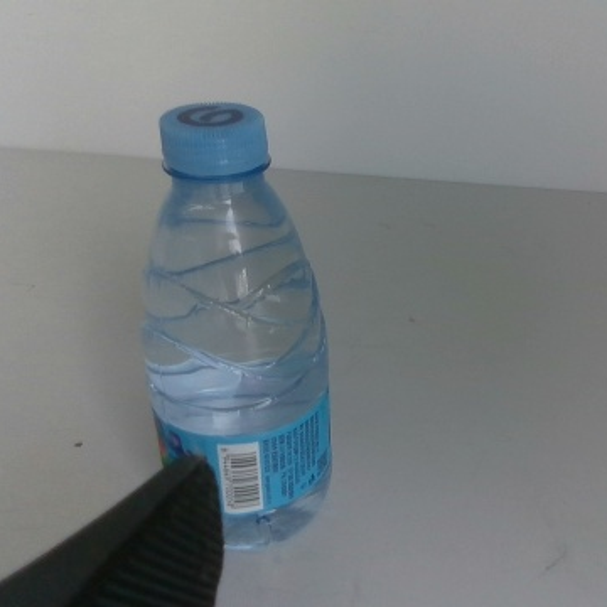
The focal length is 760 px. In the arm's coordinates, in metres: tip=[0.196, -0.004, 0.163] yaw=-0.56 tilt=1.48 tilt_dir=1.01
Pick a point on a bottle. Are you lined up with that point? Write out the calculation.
Bottle: pixel (238, 321)
Going straight down, the gripper lands: below the image
Error right in the image ≈ -0.061 m
Error up in the image ≈ 0.124 m
Image right, in the arm's axes = (cos(yaw), sin(yaw)) = (cos(-0.56), sin(-0.56)) = (0.847, -0.531)
Image up, in the arm's axes = (-sin(yaw), cos(yaw)) = (0.531, 0.847)
Move = error right × image right + error up × image up = -0.061 × (0.847, -0.531) + 0.124 × (0.531, 0.847) = (0.014, 0.137) m
New position = tip + move = (0.196, -0.004) + (0.014, 0.137) = (0.210, 0.133) m
Distance to move = √(0.014² + 0.137²) = 0.138 m
Lined up (within 0.02 m)? 0.138 ≥ 0.02, so no
